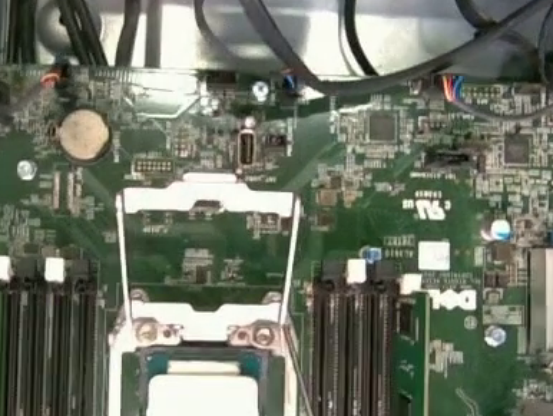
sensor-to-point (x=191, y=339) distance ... 219 millimetres
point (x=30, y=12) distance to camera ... 245 millimetres
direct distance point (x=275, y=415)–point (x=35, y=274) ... 109 millimetres
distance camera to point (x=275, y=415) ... 225 millimetres
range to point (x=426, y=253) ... 242 millimetres
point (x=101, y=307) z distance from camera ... 221 millimetres
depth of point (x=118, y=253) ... 224 millimetres
